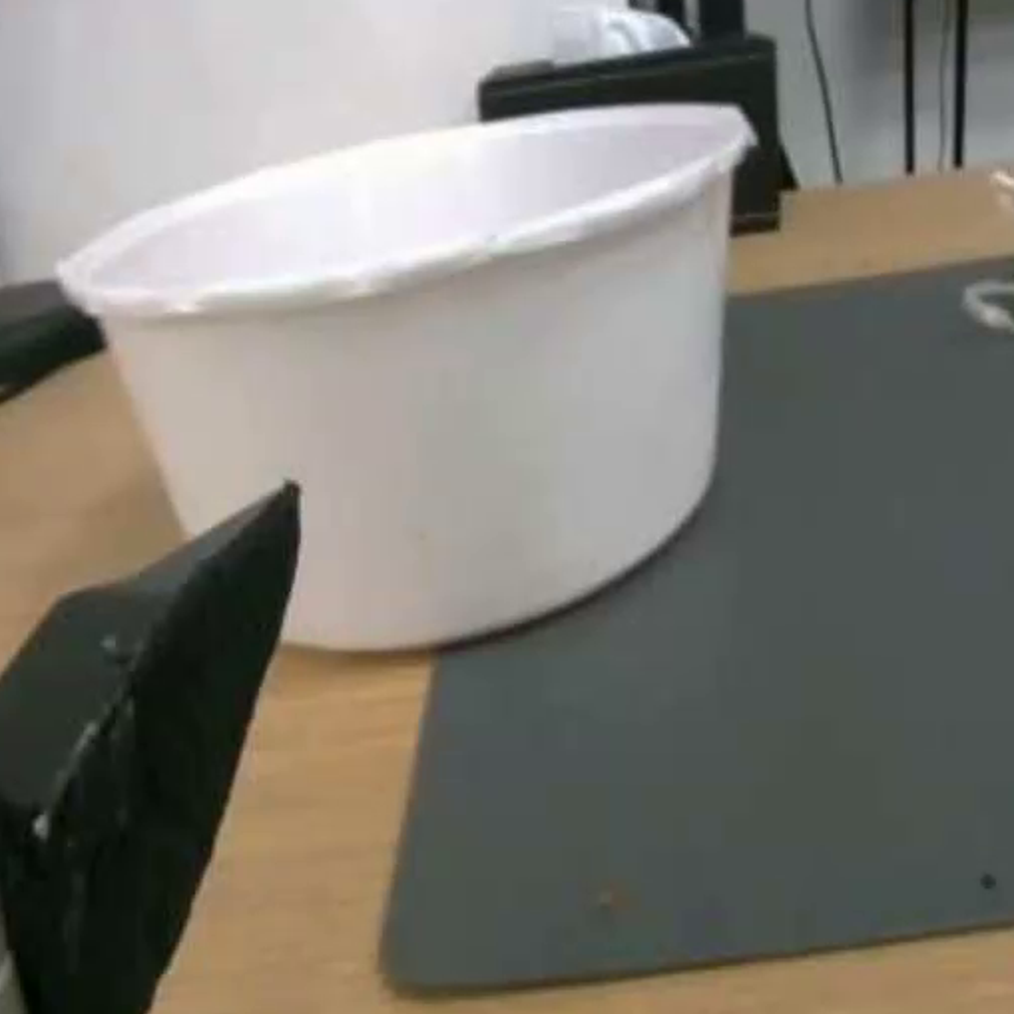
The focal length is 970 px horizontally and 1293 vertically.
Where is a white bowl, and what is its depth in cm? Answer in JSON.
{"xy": [451, 331], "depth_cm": 24.1}
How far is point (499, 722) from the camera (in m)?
0.25
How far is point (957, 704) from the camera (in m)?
0.24
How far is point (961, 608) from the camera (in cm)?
26.9
